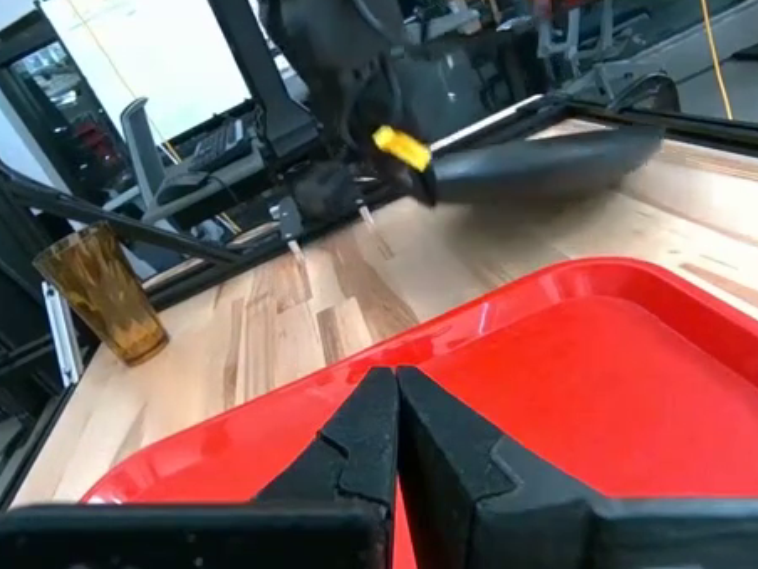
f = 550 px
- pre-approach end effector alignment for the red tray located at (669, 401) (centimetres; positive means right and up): (+16.3, -10.1)
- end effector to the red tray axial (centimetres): 15.8
